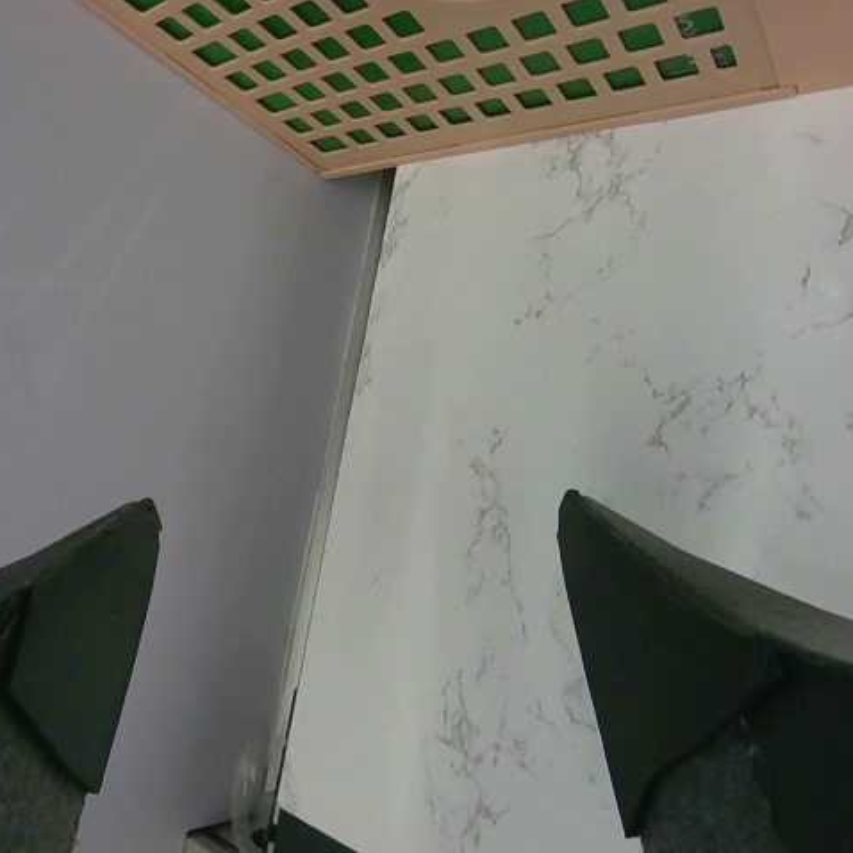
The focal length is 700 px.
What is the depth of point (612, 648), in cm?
11.7
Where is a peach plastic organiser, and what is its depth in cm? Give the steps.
Pixel: (363, 84)
Opposite edges: (200, 86), (795, 86)
Size in the image = 795 − 200 = 595 px
True size ≈ 26.8 cm
Distance from the camera = focal length × true size ÷ size in the image = 700 × 26.8 ÷ 595 = 31.5 cm
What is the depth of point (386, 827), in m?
0.307
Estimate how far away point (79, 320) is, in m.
0.318
